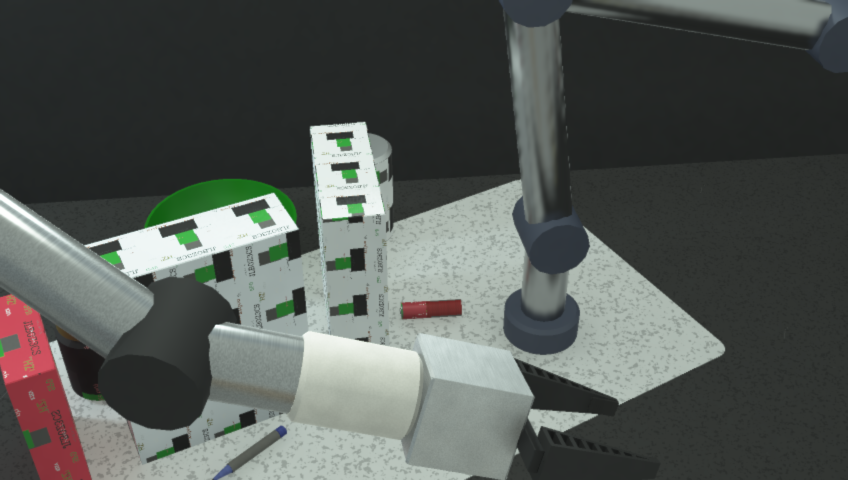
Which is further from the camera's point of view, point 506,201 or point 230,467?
point 506,201

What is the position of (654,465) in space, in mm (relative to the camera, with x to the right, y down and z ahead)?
(133, 130, 566)

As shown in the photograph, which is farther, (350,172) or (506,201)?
(506,201)

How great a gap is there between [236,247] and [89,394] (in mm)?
262

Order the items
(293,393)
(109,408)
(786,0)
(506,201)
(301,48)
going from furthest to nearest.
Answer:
1. (301,48)
2. (506,201)
3. (109,408)
4. (786,0)
5. (293,393)

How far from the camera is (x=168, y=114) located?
1.434m

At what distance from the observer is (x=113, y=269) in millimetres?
538

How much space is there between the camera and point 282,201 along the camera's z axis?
3.725 feet

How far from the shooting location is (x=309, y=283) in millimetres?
1101

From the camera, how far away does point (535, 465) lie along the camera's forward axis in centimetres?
53.9

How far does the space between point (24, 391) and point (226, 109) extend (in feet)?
2.432

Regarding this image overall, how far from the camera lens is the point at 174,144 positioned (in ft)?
4.810

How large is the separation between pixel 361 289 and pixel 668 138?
82.3cm

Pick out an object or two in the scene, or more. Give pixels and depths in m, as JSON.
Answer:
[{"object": "box", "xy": [351, 233], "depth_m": 0.856}]

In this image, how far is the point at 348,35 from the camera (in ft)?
4.556

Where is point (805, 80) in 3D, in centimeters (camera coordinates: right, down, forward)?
(59.1, -24.7, 151.8)

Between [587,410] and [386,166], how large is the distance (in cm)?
52.1

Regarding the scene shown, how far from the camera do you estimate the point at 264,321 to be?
869 millimetres
